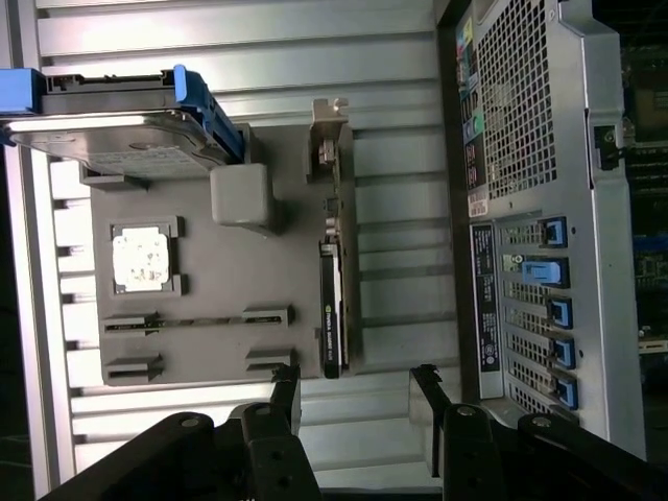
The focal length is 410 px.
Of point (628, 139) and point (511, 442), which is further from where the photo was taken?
point (628, 139)

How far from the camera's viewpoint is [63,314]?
343 millimetres

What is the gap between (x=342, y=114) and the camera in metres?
0.220

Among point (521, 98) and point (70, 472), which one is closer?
point (521, 98)

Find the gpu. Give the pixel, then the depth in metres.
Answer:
[331,314], 0.266 metres

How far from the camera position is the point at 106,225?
323mm

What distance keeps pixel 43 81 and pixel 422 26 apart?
0.927ft

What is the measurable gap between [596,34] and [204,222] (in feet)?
0.923

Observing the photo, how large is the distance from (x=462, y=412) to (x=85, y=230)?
0.343m

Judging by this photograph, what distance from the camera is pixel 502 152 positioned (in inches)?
10.40

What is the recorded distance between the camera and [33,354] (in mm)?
342

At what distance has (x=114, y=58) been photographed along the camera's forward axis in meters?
0.343

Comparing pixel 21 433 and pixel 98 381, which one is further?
pixel 21 433

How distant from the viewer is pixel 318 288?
13.42 inches

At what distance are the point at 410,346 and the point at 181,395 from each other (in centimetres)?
19.9

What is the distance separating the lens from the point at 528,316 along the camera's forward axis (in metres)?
0.288

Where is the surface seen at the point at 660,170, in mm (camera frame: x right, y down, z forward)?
(265, -69, 329)

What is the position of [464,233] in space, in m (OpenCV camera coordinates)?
(0.106, -0.018, 0.330)
